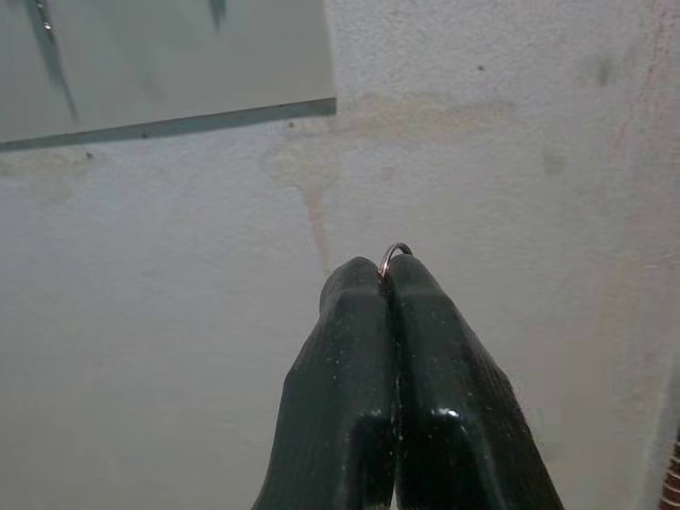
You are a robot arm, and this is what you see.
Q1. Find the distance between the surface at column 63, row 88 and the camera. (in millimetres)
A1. 317

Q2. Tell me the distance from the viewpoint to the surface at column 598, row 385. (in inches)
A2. 15

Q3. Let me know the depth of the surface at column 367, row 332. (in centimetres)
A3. 7

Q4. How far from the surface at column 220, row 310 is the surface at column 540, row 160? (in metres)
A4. 0.30

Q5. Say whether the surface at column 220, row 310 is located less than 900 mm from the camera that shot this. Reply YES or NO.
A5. YES

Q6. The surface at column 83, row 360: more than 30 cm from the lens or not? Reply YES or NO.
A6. YES

